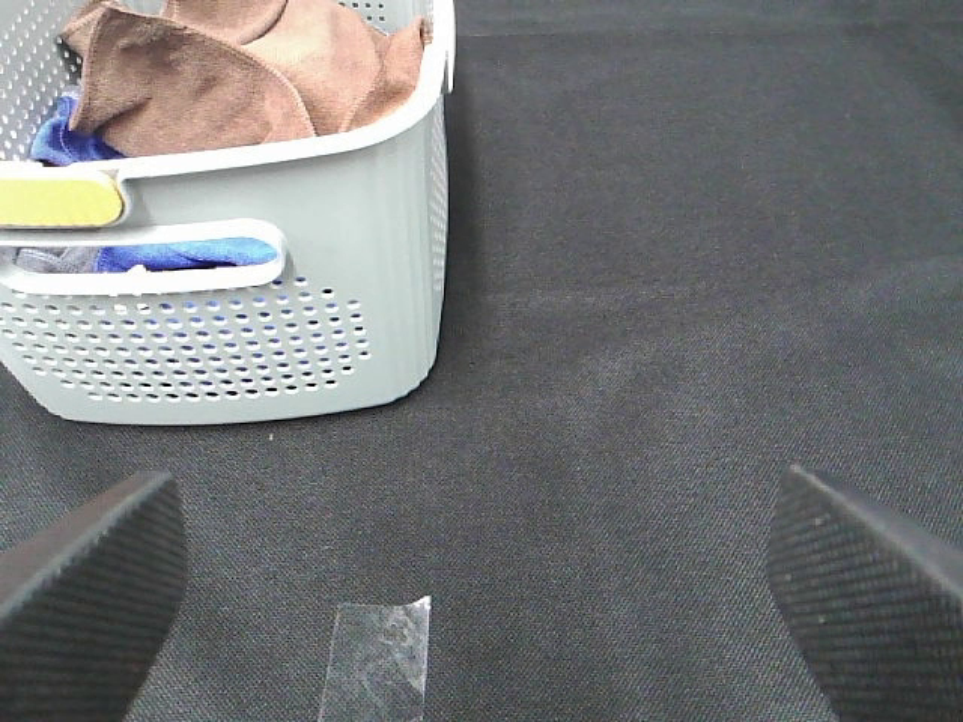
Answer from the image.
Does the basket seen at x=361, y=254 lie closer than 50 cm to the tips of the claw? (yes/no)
yes

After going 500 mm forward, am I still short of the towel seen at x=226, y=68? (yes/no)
no

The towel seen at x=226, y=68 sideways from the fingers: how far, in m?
left by 0.148 m

